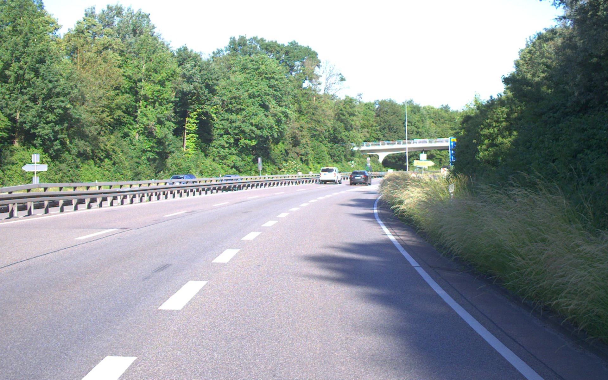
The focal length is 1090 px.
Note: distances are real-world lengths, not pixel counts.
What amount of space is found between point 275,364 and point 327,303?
4.21m

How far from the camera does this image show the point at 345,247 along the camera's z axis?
22.0 m

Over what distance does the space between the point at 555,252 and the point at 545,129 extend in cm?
2306

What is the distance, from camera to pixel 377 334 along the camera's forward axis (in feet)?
34.1

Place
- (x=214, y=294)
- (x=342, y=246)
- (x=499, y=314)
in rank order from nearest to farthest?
(x=499, y=314) < (x=214, y=294) < (x=342, y=246)

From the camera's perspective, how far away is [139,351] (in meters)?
9.23

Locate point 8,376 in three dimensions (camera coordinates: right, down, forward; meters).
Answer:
(-2.19, 1.42, 8.11)

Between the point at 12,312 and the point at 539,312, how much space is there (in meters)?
5.75

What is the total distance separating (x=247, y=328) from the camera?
35.3 feet

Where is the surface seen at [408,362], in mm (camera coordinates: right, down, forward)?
(870, 1430, 8869)

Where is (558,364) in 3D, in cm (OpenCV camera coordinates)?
(210, 145, 890)

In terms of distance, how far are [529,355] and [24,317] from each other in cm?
518

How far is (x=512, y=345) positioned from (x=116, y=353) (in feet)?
11.7

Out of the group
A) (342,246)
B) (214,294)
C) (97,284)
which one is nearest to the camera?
(214,294)

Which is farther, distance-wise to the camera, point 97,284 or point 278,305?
point 97,284

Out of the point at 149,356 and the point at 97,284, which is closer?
the point at 149,356

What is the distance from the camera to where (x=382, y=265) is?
59.3 feet

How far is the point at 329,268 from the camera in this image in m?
17.4

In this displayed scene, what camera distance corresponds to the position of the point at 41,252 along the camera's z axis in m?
19.9

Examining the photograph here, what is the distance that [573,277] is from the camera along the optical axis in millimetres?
9093

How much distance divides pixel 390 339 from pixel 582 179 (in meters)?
19.0

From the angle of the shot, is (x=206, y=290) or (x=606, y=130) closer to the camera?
(x=206, y=290)

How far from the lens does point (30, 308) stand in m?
12.1
